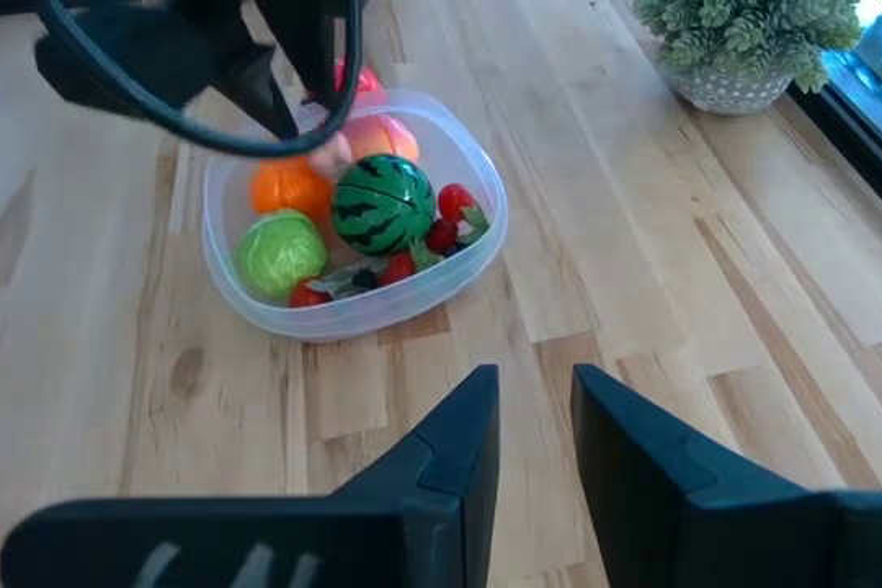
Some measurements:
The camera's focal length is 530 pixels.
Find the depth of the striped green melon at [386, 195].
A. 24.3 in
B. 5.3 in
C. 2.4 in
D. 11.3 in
D
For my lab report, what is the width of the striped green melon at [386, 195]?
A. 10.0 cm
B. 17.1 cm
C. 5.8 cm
C
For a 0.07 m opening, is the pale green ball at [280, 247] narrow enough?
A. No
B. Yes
B
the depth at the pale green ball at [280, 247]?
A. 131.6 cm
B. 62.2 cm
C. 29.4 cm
C
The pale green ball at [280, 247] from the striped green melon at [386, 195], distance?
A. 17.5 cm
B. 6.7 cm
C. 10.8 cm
B
